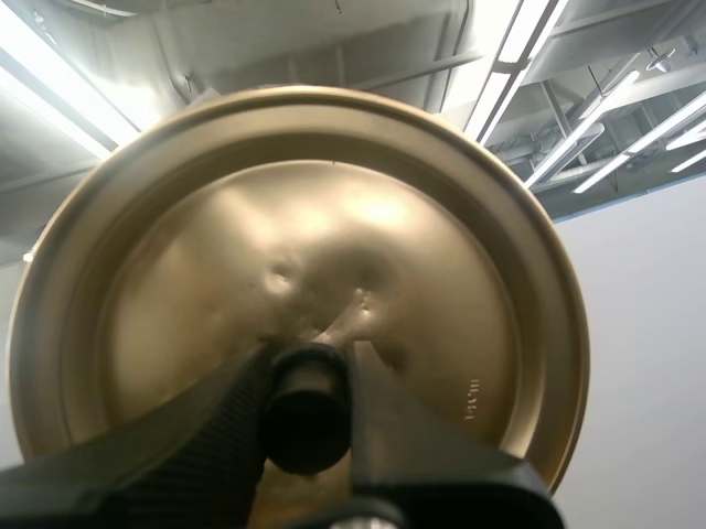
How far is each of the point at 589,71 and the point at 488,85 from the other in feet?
4.31

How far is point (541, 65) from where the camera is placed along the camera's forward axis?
246.9cm

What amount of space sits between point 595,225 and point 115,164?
540 mm

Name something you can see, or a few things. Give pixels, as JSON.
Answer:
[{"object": "golden lid", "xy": [332, 254]}]

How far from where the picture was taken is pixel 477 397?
0.479 ft

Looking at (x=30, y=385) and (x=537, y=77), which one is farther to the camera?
(x=537, y=77)

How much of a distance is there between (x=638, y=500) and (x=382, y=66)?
6.669ft

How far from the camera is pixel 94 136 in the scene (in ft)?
5.49

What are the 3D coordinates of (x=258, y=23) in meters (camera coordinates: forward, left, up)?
(1.695, 0.406, 0.956)

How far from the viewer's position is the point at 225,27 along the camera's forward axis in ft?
5.52

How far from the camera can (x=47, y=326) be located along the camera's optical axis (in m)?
0.13

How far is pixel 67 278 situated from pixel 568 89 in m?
3.74

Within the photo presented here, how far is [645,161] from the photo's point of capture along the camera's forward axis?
4.15 metres

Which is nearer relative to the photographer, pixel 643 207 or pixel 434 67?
pixel 643 207

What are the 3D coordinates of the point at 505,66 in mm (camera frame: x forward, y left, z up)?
(2116, -720, 979)

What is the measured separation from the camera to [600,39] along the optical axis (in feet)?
7.75

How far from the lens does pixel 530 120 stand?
3.46m

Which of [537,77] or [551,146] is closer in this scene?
[537,77]
